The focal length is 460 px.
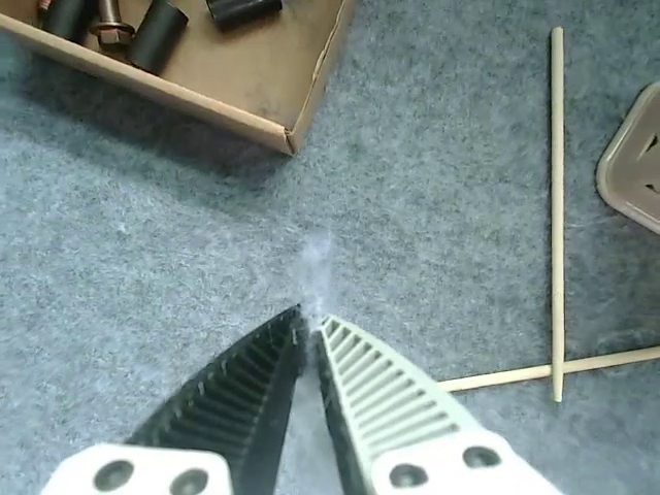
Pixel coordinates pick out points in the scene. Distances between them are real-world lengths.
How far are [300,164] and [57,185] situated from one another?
129 millimetres

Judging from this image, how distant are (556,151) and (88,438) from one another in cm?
29.0

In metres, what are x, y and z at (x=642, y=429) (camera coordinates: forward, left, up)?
(0.248, -0.167, -0.097)

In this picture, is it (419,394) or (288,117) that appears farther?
(288,117)

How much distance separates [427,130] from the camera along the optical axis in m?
0.245

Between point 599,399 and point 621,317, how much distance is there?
45 mm

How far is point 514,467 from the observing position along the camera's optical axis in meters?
0.072

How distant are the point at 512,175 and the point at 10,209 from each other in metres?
0.266

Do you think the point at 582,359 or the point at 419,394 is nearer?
the point at 419,394

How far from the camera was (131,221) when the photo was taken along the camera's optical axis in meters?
0.248

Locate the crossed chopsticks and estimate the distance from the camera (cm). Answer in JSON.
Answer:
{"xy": [557, 206], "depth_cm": 24.1}

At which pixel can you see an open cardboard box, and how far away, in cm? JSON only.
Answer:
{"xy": [259, 93], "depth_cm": 24.3}

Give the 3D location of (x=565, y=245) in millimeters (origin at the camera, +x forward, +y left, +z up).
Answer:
(246, -124, 1)

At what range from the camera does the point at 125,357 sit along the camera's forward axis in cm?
24.9

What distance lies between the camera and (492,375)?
24.7cm

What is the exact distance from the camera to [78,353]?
0.250 metres

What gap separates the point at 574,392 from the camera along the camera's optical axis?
0.813 feet

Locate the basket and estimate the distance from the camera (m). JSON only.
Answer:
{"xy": [634, 166], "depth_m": 0.226}

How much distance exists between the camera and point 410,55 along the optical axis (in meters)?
0.244
